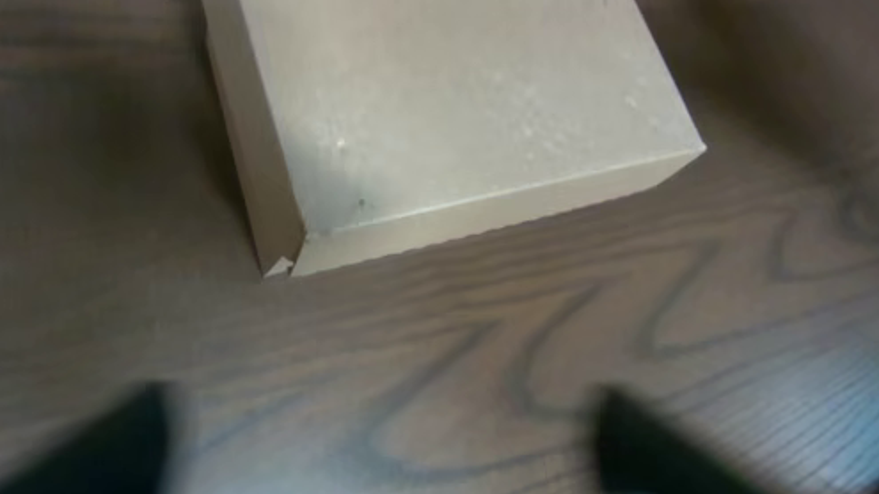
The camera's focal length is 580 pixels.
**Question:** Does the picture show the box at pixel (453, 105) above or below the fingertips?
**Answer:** above

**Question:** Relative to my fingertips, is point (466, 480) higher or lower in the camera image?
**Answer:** lower

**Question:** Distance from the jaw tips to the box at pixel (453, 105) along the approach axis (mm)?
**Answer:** 152 mm

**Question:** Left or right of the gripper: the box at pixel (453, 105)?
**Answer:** right

